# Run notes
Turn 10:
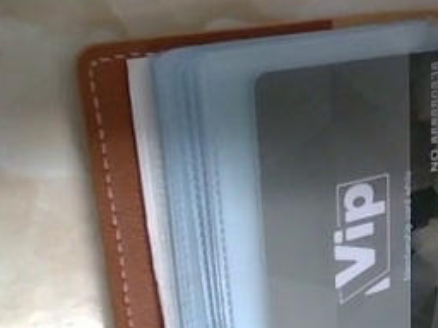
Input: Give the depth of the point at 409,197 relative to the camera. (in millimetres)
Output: Somewhere near 159 millimetres.
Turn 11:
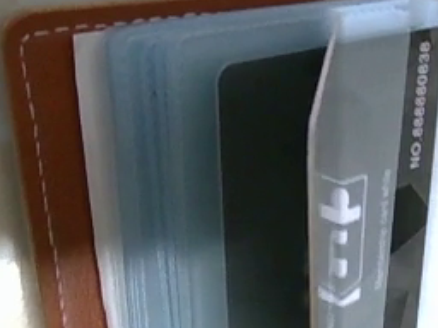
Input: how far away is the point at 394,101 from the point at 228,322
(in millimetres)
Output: I get 53 millimetres.
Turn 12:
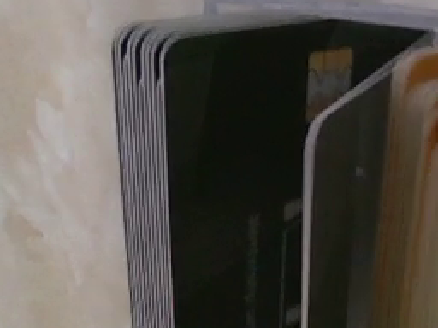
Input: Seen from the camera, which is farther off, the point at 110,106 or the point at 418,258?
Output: The point at 110,106 is the more distant one.
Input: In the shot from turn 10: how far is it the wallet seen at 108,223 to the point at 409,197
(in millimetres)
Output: Somewhere around 71 millimetres.
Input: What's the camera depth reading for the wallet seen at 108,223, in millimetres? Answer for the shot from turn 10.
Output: Its depth is about 142 millimetres.
